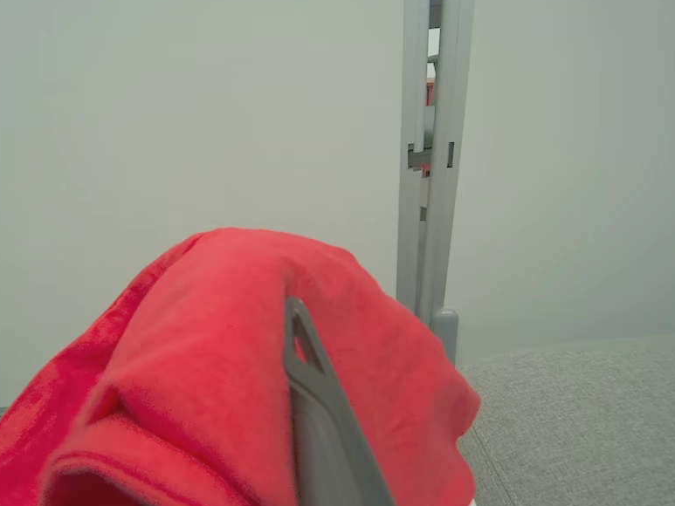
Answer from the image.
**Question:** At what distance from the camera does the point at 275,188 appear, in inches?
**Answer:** 23.5

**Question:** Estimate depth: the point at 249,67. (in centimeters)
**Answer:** 53.7

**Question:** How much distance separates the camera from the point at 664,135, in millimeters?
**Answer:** 632

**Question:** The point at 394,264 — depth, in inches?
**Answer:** 26.1

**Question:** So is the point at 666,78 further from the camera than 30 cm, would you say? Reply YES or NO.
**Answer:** YES.

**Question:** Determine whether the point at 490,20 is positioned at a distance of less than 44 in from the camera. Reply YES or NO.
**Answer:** YES.

